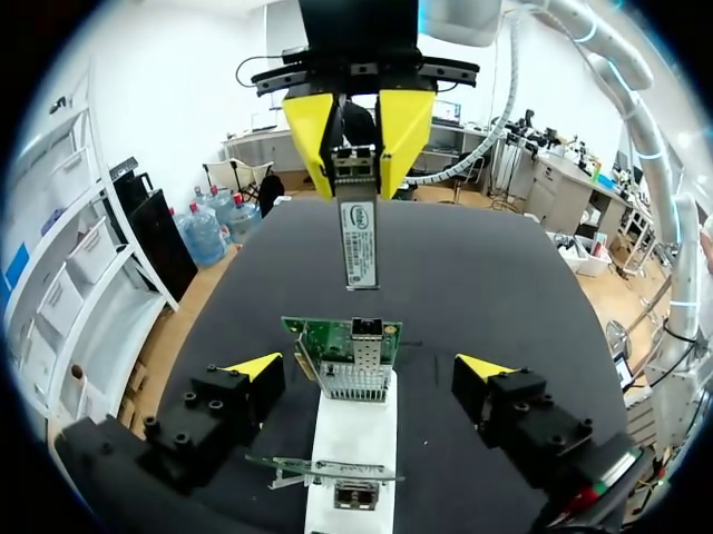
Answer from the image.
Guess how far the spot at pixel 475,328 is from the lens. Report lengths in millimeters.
about 284 mm
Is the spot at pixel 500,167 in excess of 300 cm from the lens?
no
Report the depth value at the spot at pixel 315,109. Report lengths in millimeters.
about 99 mm
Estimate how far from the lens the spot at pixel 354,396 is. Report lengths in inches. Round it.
about 7 in
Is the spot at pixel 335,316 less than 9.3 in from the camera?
no
